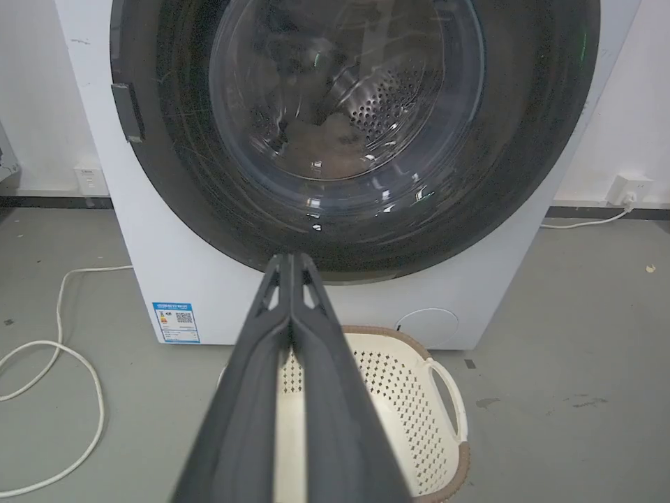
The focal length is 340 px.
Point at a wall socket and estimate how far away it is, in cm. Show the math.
Position in the image: (628, 184)
Edges: (608, 190), (649, 190)
Apparent size = 649 - 608 = 41 px
True size ≈ 11.6 cm
Distance from the camera = focal length * true size / apparent size = 340 * 11.6 / 41 = 96.2 cm
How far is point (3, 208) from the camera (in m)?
1.06
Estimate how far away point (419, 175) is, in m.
0.44
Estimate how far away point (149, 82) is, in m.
0.35
